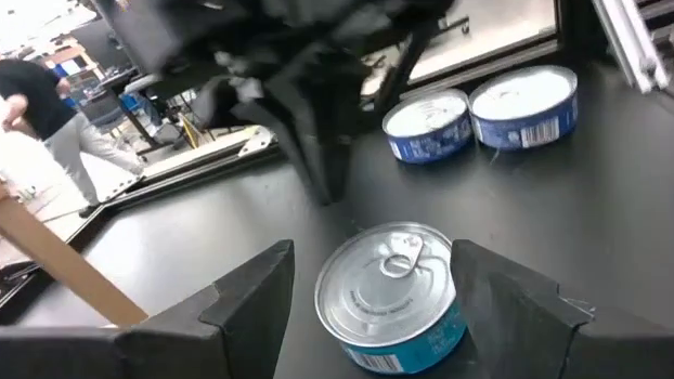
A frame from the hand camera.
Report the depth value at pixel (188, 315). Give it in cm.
6.1 centimeters
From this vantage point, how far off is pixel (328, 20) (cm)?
16.0 centimeters
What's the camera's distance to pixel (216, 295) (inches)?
2.7 inches
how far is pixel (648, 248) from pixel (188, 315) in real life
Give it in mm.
231 millimeters
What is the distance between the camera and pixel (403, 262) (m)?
0.202 meters
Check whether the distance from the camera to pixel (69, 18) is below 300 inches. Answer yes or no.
Yes
